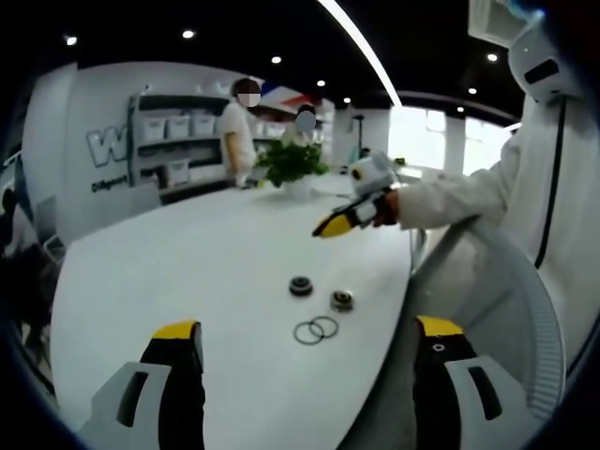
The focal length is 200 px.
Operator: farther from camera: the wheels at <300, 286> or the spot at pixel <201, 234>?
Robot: The spot at pixel <201, 234>
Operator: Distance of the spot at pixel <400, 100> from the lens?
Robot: 4115 mm
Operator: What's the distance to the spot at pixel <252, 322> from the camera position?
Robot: 281 mm
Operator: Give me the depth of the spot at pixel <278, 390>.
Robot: 178 mm
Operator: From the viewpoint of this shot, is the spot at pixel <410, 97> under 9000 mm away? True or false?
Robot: True
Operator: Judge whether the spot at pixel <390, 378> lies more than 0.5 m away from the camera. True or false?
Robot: False
